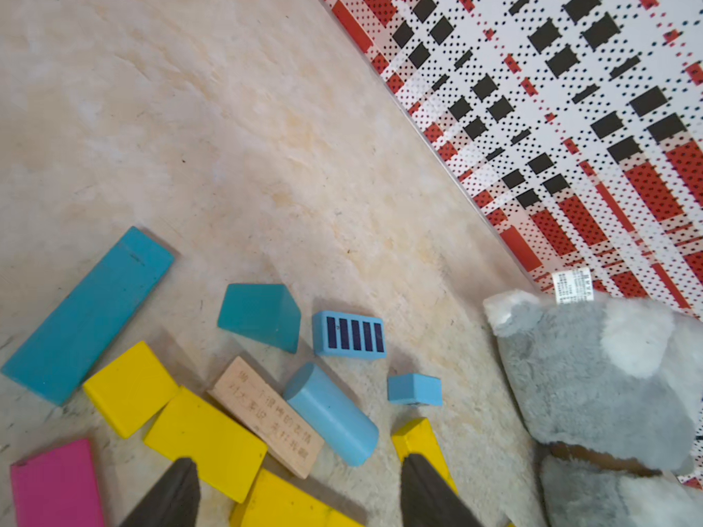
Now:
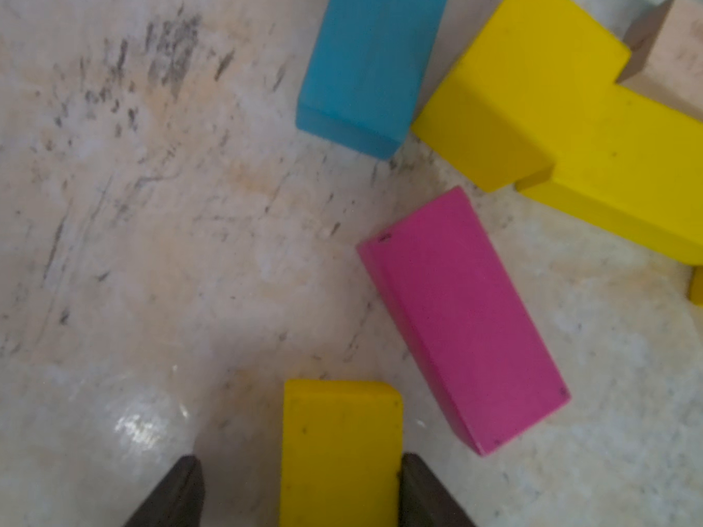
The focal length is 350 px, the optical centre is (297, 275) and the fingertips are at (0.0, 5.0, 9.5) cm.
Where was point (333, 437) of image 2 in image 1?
out of view
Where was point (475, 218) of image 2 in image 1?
[96, 458]
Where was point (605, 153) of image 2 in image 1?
[178, 431]
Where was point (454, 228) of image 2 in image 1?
[73, 465]
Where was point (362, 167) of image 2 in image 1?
[42, 409]
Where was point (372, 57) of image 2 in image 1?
[59, 354]
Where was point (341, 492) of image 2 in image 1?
out of view
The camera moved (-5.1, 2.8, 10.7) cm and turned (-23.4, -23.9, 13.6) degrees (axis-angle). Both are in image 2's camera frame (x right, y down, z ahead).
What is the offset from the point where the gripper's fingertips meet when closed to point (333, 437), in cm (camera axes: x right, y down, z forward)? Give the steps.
Same point in image 1: out of view, so can't triangulate
Depth ~ 8.5 cm
Right of the camera ~ 0.9 cm
Down from the camera ~ 3.7 cm
Offset = (right, down, depth) - fingertips = (0.9, 3.7, 8.5) - (0.0, 5.0, 9.5) = (0.9, -1.3, -1.0) cm
Between the fingers? maybe
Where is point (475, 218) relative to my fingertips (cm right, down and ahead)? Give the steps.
Same point in image 1: (96, 458)
Lens distortion: small
Without the rotation = (96, 458) rotated by (23.4, 23.9, -13.6) degrees = (295, 307)
Shift in x = 295 - 475 = -180 px
Pixels from centre = 295 - 297 = -2 px
Depth = (focal length * move right - pixels from centre * move ahead) / shift = (350 * (-5.1) - (-2) * 10.7) / (-180) = (-1785 - (-21.4)) / (-180) = -1763.6 / (-180) = 9.8 cm
Right of the camera = (x - centre x) * depth / focal length = (475 - 297) * 9.8 / 350 = 5.0 cm
Down from the camera = (y - centre y) * depth / focal length = (218 - 275) * 9.8 / 350 = -1.6 cm
Offset = (right, down, depth) - fingertips = (5.0, -1.6, 9.8) - (0.0, 5.0, 9.5) = (5.0, -6.6, 0.3) cm
Between the fingers? no
